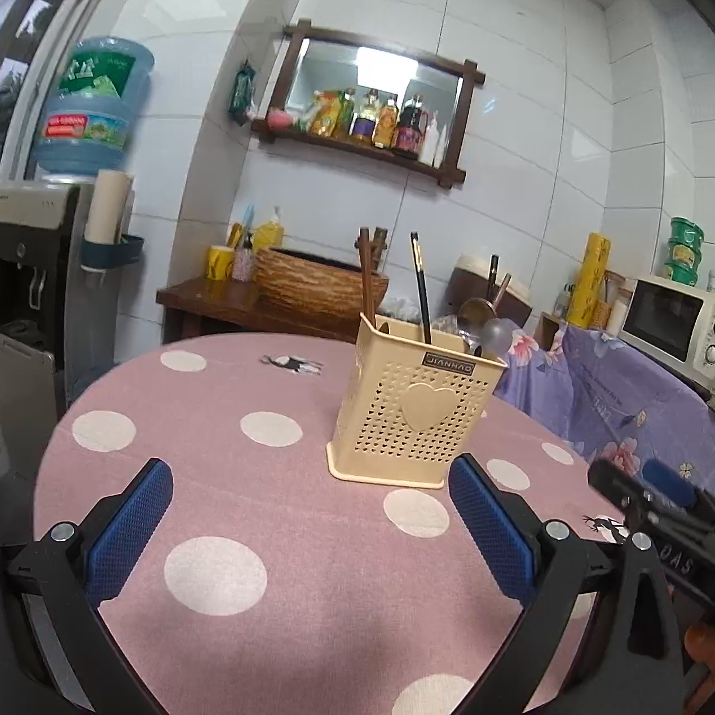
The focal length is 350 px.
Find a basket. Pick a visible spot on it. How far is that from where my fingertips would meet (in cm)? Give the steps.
Where the fingertips would meet: pixel (310, 450), depth ≈ 13.1 cm
Basket: pixel (414, 400), depth ≈ 30.0 cm
Forward = object depth − fingertip depth = 30.0 − 13.1 = 16.9 cm
Right of the fingertips ≈ 9.3 cm
Down from the fingertips ≈ 0.1 cm
Straight-line distance = √(forward² + right² + down²) = √(16.9² + 9.3² + 0.1²) = 19.3 cm
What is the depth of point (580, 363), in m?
0.874
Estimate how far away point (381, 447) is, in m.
0.323
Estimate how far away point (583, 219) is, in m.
1.019
